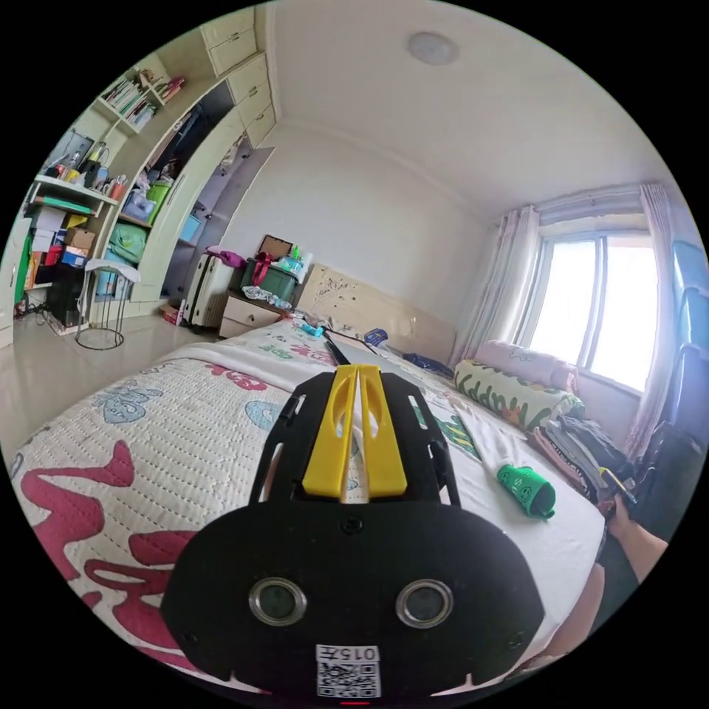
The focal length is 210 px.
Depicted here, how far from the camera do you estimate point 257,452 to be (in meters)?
0.34

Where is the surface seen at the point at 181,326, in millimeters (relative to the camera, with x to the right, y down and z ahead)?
(-3117, -615, 2807)

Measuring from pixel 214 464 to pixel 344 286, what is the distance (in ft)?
13.44

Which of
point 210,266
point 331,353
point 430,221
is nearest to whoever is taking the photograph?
point 331,353

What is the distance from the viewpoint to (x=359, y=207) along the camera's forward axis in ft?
12.05

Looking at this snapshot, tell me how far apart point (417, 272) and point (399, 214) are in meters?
1.38

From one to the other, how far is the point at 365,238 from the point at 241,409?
14.357 ft

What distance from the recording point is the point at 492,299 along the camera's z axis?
3647mm

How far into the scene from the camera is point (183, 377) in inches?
16.56

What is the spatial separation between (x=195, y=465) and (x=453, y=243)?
5.58 m

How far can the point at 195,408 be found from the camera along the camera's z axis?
353 millimetres

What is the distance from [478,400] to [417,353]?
2.24 m

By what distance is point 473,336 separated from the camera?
13.079ft

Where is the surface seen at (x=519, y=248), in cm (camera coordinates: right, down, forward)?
(337.2, -235.3, 314.8)

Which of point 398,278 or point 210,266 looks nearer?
point 210,266

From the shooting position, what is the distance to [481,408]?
212.2 cm

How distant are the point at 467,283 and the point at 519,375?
3.21 m

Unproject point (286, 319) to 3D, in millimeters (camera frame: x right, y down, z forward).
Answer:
(-1022, -587, 2782)

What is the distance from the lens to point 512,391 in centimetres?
198.5

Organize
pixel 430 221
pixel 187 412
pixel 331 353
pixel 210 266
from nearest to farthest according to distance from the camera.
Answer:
pixel 187 412
pixel 331 353
pixel 210 266
pixel 430 221

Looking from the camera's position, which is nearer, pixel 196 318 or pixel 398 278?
pixel 196 318

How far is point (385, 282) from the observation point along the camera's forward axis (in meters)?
4.18

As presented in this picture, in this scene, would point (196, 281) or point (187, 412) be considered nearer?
point (187, 412)
